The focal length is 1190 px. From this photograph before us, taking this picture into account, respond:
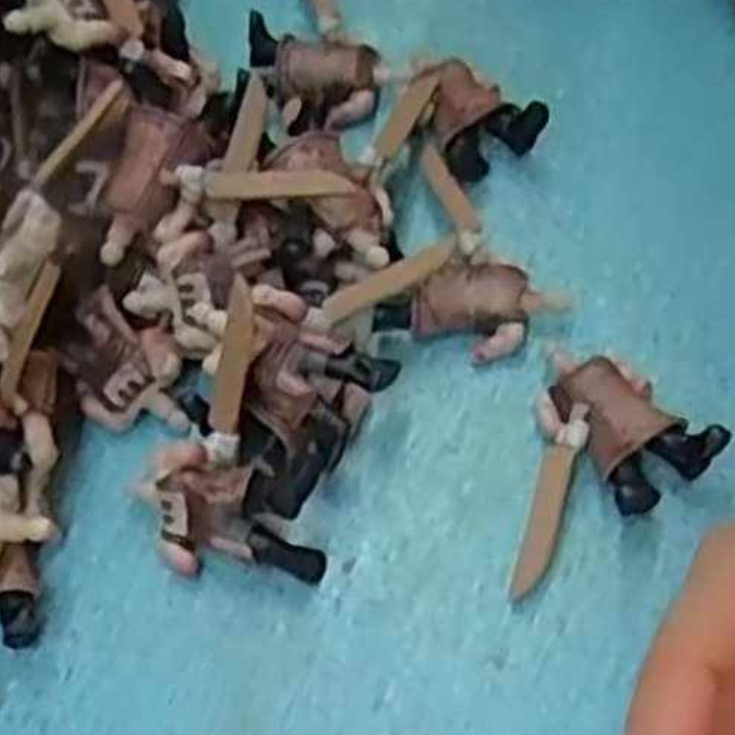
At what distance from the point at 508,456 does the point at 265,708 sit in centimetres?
10.2

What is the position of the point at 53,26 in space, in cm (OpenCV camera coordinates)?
(-9.7, -10.5, 37.0)

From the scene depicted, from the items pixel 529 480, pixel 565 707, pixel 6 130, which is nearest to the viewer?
pixel 565 707

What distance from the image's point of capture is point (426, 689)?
0.32 m

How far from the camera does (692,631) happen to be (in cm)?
17.0

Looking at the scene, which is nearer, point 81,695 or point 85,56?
point 81,695

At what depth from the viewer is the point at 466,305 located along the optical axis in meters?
0.37

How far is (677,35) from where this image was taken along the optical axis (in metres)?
0.44

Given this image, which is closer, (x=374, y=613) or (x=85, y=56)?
(x=374, y=613)

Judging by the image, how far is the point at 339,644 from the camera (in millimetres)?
330

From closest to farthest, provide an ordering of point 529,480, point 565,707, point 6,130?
1. point 565,707
2. point 529,480
3. point 6,130

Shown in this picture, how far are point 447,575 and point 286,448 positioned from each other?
5.9 cm

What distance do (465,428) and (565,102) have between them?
13.5 cm

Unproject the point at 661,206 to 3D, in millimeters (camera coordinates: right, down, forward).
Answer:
(100, -55, 403)

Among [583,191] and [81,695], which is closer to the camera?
[81,695]

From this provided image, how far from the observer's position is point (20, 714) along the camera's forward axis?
1.074 ft

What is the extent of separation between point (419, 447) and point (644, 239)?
107 mm

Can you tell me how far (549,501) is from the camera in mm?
341

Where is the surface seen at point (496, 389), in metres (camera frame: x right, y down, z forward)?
(0.040, 0.007, 0.369)

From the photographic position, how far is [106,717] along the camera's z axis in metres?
0.32

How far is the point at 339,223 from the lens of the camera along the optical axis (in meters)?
0.37

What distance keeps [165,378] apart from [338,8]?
0.16 meters

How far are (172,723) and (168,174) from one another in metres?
0.16
